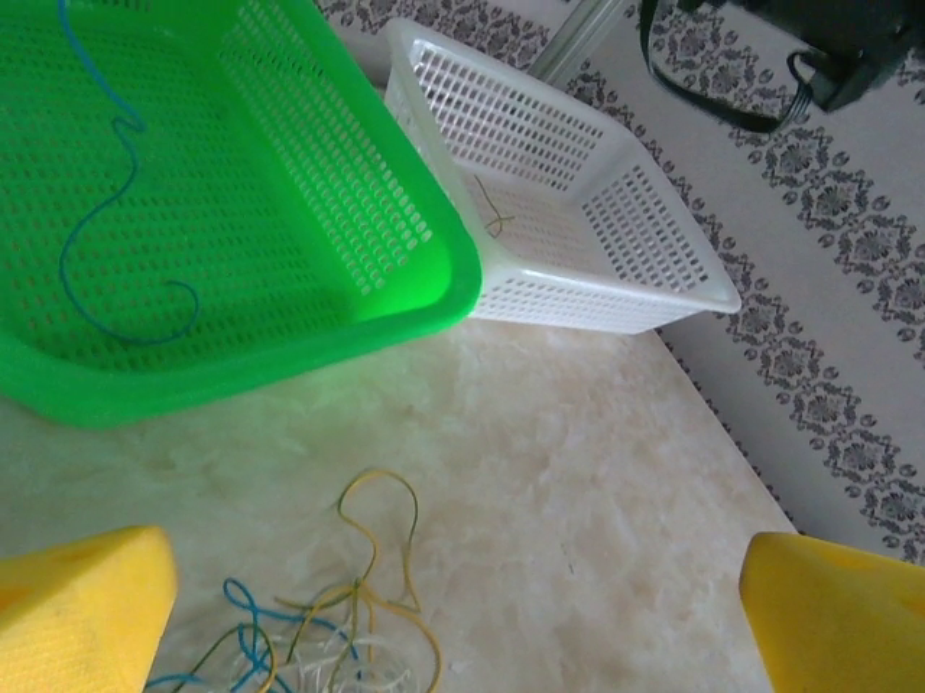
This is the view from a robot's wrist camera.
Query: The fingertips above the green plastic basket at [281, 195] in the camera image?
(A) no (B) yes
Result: (A) no
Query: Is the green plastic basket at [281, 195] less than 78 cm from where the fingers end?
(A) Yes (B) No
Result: (A) Yes
